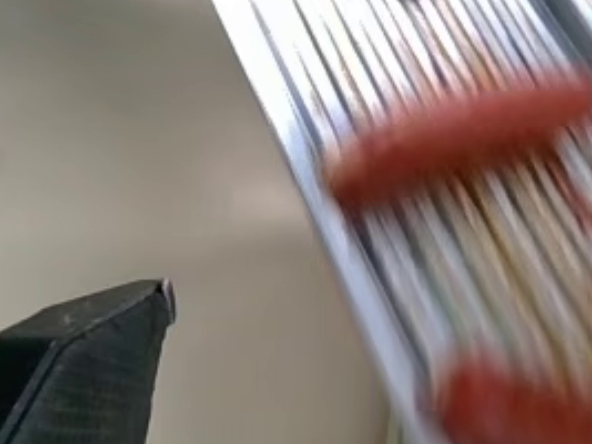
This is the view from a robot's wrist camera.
How far does the camera sit from point (120, 320) in meters? Return JSON.
=> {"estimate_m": 0.091}
Pick the farther one: point (289, 160) or point (114, 320). Return JSON.
=> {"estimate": "point (289, 160)"}
Point (262, 63) is how far from the camera in meters? Return JSON.
=> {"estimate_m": 0.199}
Point (114, 320) is how far from point (262, 63) in meters? Return JSON.
=> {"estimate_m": 0.120}
